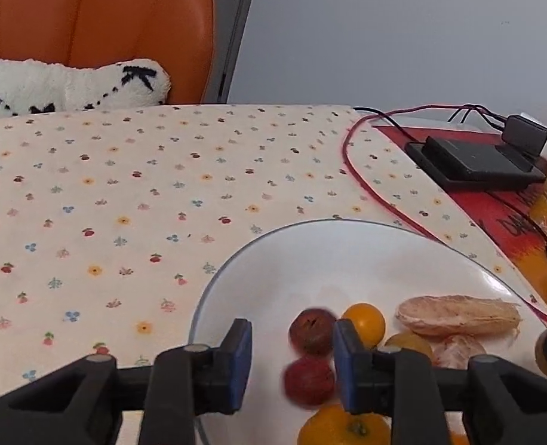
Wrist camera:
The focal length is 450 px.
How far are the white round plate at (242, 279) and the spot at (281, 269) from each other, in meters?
0.028

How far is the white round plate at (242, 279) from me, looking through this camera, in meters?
0.208

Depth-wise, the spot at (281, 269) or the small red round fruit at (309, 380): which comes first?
small red round fruit at (309, 380)

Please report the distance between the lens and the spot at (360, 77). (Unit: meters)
1.140

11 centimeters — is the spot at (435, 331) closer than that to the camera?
Nope.

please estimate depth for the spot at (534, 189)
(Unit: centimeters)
48.2

